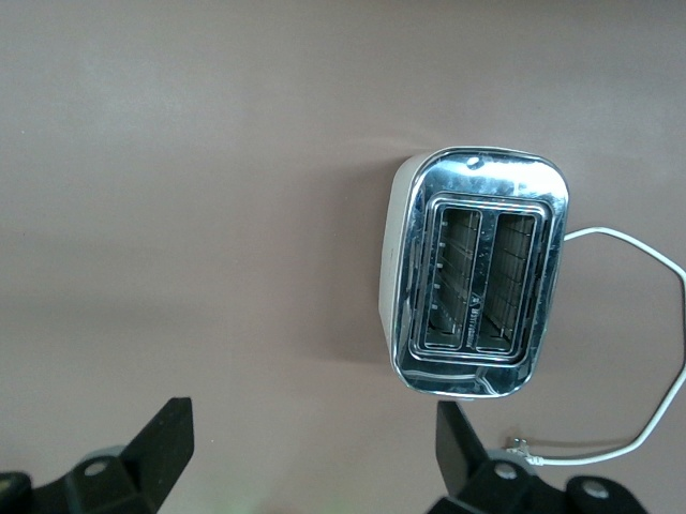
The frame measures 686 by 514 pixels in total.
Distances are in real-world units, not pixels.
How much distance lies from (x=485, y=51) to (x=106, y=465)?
570 millimetres

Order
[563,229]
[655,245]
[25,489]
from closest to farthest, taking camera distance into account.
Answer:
[25,489] < [563,229] < [655,245]

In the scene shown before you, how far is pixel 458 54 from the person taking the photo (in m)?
0.519

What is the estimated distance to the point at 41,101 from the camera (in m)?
0.529

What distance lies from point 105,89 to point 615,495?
63.1 cm

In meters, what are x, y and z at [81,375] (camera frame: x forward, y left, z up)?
(0.608, 0.390, -0.173)

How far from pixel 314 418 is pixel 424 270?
1.149ft

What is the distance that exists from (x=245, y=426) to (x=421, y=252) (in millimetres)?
419

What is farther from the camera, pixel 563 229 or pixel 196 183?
pixel 196 183

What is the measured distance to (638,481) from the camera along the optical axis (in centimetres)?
64.7

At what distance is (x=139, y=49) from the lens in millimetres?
518

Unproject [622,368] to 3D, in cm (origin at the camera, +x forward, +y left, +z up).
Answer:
(60.7, -40.9, -16.3)

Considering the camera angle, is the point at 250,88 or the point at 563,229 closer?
the point at 563,229

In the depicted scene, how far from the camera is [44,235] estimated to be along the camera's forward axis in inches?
22.19

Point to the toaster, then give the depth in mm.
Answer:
[477, 268], 388 mm

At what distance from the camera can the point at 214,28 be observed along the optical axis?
0.513 metres

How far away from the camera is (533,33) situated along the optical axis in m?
0.514

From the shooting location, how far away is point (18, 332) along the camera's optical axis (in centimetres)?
59.3
